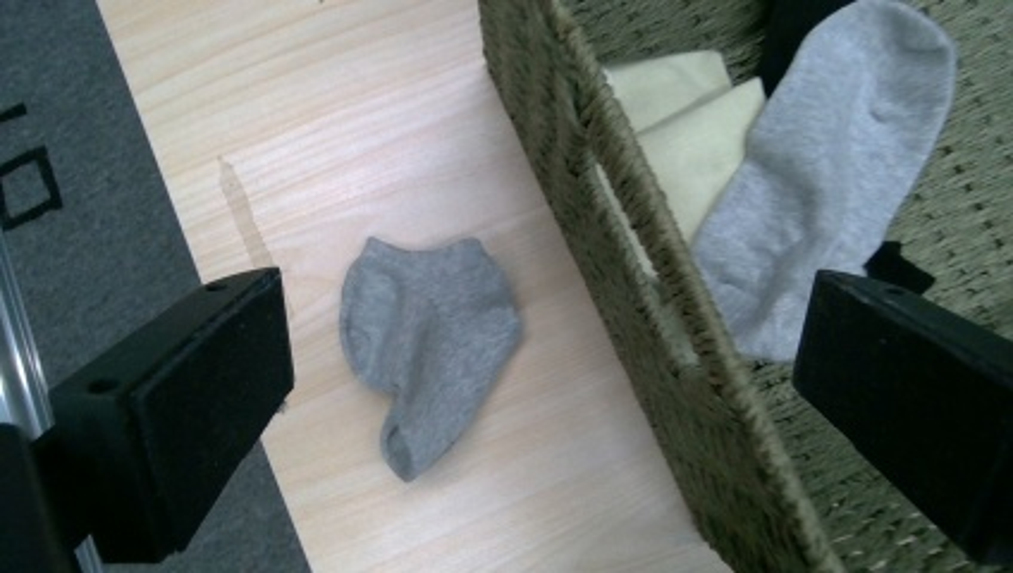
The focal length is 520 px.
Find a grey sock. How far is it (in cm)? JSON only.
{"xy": [825, 180], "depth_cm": 19.5}
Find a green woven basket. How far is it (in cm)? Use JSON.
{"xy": [619, 251], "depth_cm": 18.1}
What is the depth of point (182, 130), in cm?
26.0
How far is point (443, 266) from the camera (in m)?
0.24
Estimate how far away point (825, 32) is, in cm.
21.4
